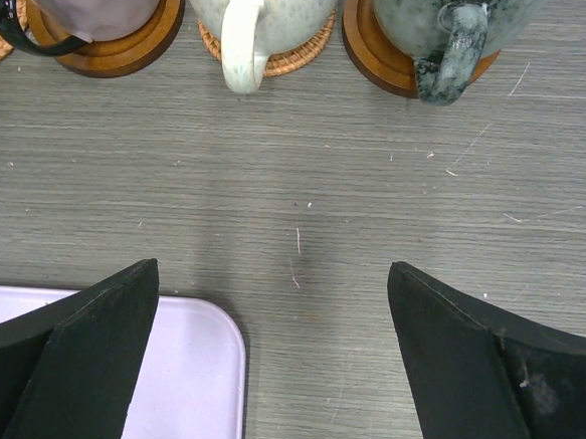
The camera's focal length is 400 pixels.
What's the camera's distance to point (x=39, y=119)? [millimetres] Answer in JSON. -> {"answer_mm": 270}
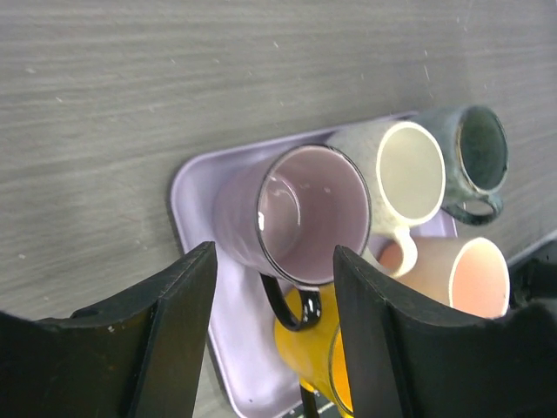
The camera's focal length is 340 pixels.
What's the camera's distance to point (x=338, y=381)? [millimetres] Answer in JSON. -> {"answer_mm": 220}
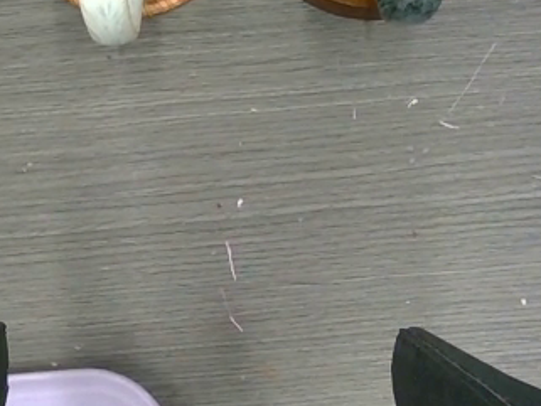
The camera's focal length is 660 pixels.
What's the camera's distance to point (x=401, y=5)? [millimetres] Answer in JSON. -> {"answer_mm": 236}
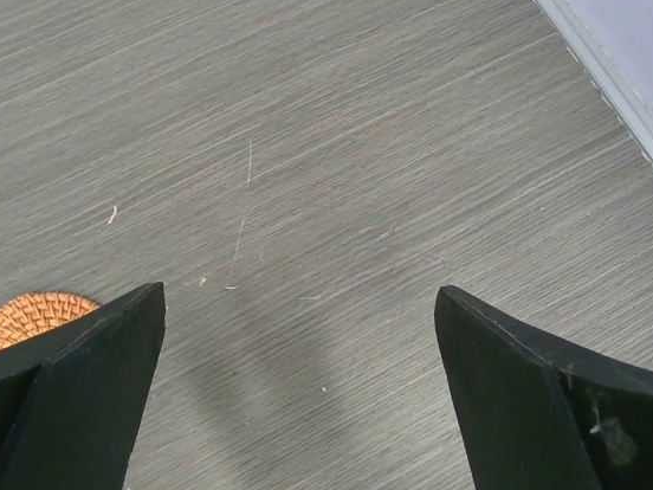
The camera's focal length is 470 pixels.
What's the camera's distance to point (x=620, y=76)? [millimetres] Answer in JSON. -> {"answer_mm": 322}
